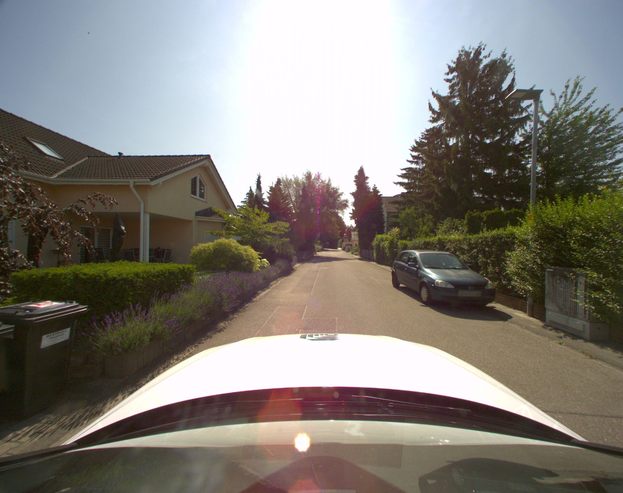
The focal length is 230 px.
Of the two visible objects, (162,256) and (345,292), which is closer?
(345,292)

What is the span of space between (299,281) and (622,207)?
8381 mm

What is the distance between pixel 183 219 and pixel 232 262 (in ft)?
24.6

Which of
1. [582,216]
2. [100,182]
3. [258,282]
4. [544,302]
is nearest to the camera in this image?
[582,216]

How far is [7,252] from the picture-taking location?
4149 millimetres

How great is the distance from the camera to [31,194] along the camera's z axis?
3248 mm

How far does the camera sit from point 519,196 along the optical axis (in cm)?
1746

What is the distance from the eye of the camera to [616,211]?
3.64 m

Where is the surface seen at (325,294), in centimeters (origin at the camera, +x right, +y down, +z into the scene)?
(28, 149, 708)

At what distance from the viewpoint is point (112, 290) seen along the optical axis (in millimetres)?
3040

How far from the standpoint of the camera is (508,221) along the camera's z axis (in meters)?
6.50

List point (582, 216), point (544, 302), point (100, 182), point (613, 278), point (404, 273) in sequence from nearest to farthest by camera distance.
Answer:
point (613, 278) → point (582, 216) → point (544, 302) → point (404, 273) → point (100, 182)

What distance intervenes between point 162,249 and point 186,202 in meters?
2.82

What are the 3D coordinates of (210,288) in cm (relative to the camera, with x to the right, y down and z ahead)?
(-197, 81, 438)

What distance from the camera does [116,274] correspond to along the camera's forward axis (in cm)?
300

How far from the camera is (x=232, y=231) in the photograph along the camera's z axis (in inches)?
503

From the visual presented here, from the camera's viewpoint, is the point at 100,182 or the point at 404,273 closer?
the point at 404,273

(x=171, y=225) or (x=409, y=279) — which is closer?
(x=409, y=279)

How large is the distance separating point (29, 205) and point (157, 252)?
9274 mm

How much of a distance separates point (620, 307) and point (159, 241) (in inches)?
646

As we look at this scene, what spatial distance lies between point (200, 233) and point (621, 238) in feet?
49.3

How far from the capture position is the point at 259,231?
45.7ft

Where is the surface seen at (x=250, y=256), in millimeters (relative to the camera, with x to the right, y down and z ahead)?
(-2137, 377, 7609)
